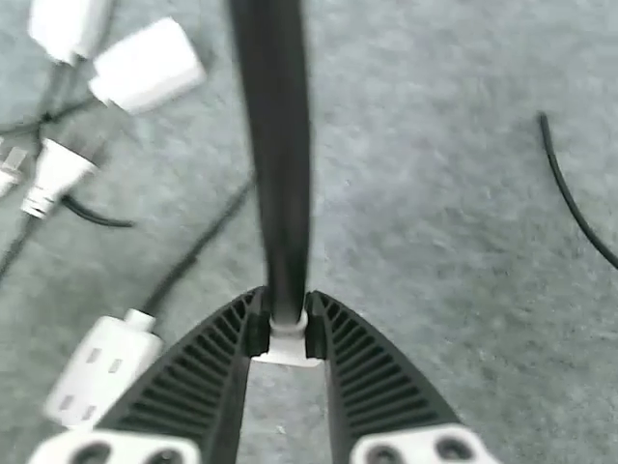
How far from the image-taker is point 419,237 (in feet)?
0.743

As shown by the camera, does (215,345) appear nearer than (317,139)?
Yes

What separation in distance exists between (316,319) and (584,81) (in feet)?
0.705

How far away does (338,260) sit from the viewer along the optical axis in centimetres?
22.7

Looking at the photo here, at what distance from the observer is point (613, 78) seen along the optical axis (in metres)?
0.234

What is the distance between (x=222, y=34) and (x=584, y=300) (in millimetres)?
240

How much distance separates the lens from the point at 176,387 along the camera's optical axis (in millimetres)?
88

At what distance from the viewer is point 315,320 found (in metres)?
0.117

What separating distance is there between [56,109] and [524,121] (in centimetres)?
26.1

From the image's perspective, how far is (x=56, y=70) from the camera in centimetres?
25.8

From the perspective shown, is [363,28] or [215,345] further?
[363,28]

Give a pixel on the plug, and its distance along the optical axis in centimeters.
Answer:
[287, 351], 12.5 centimeters

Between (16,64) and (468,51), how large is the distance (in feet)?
0.863

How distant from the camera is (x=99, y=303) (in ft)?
0.761

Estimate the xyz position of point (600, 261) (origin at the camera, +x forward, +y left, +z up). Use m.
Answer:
(0.217, -0.146, -0.017)

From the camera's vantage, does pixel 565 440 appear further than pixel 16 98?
No

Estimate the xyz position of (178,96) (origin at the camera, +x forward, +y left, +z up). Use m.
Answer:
(0.250, 0.072, 0.075)

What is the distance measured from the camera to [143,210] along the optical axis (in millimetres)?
239

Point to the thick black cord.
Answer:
[275,145]
